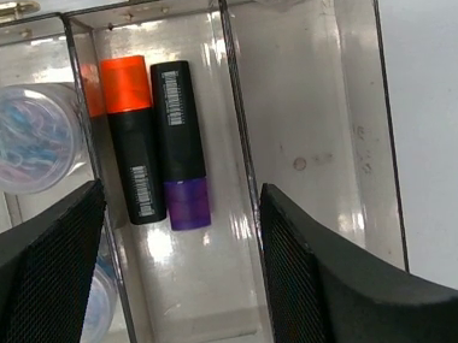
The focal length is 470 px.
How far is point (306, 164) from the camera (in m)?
0.310
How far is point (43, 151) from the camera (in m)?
0.258
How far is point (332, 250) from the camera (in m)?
0.090
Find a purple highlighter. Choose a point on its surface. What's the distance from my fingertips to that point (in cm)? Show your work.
Where the fingertips would meet: pixel (179, 190), depth ≈ 14.9 cm
Purple highlighter: pixel (182, 161), depth ≈ 28.9 cm
Forward = object depth − fingertip depth = 28.9 − 14.9 = 14.0 cm
Right of the fingertips ≈ -0.4 cm
Down from the fingertips ≈ -0.1 cm
Straight-line distance = √(forward² + right² + down²) = √(14.0² + (-0.4)² + (-0.1)²) = 14.0 cm
